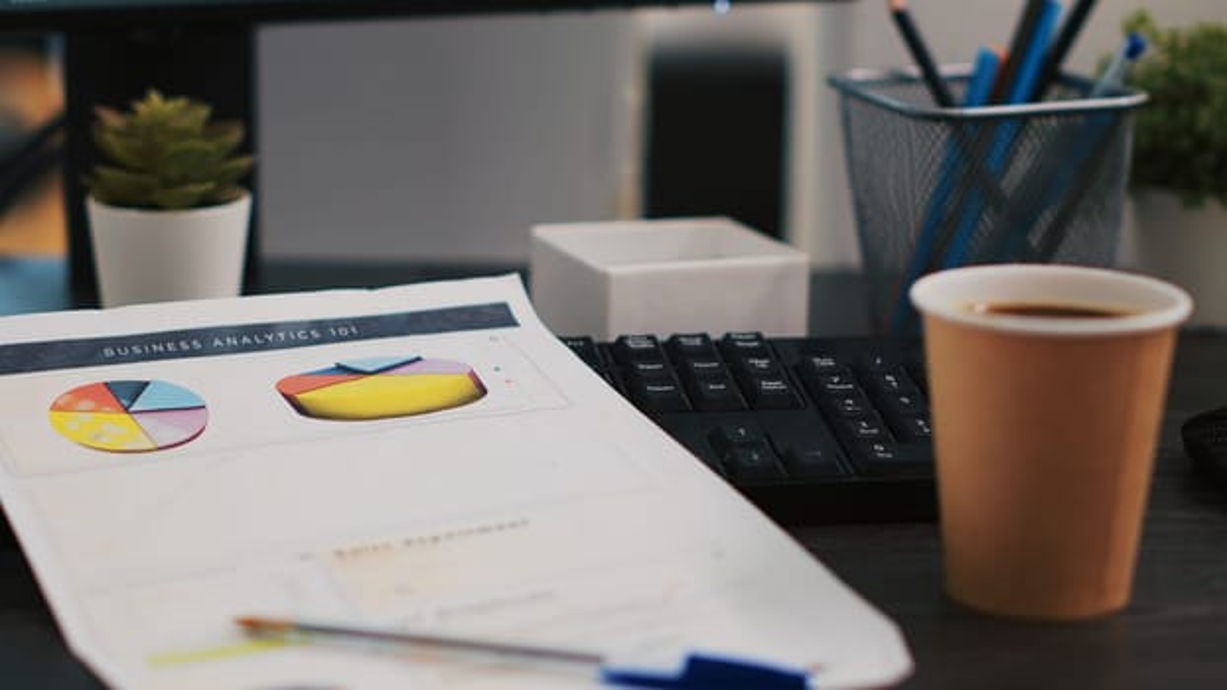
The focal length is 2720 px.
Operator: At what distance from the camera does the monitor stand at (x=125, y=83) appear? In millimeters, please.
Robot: 1222 millimeters.
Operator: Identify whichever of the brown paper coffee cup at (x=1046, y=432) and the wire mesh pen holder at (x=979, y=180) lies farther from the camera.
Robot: The wire mesh pen holder.
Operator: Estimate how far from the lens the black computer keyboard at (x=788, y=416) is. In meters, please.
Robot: 0.961 meters.
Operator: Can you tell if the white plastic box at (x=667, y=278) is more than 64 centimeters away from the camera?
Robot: Yes.
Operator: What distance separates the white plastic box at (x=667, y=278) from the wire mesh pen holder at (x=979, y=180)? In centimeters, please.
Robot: 13.9 centimeters.
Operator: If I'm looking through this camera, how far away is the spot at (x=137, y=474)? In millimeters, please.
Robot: 881 millimeters.
